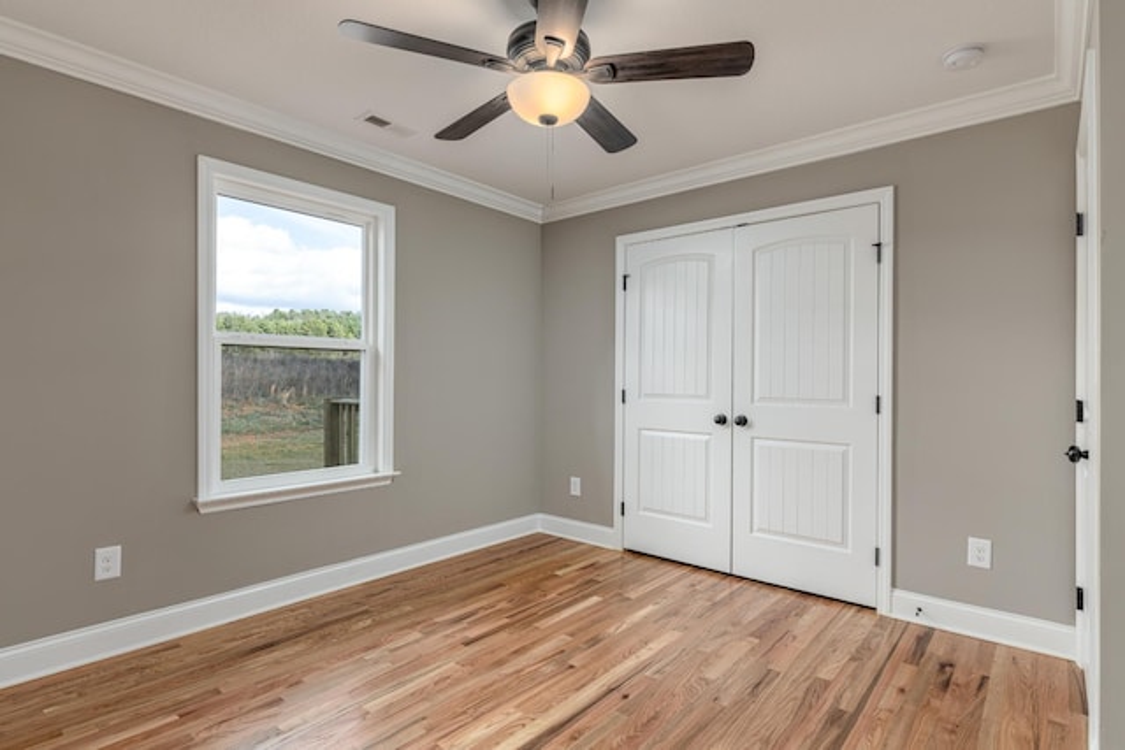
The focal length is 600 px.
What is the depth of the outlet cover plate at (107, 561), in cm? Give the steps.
Edge pixels: (107, 546), (107, 580)
Physical size ≈ 14.3 cm
Apparent size = 580 − 546 = 34 px
Distance = focal length × physical size / apparent size = 600 × 14.3 / 34 = 252.4 cm
